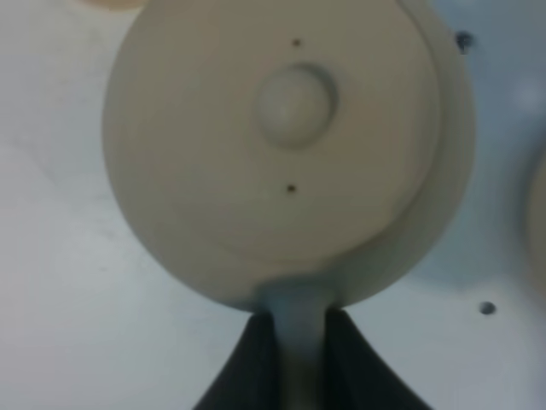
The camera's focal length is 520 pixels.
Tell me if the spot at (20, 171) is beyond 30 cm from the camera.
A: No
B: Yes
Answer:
A
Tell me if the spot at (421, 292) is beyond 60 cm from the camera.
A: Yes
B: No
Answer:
B
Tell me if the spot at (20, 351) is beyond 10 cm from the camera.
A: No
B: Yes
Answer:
B
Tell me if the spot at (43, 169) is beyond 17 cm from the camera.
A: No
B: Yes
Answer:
B
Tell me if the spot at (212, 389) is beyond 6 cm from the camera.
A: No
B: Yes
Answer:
B
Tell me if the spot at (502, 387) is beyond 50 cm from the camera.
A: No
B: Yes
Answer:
A
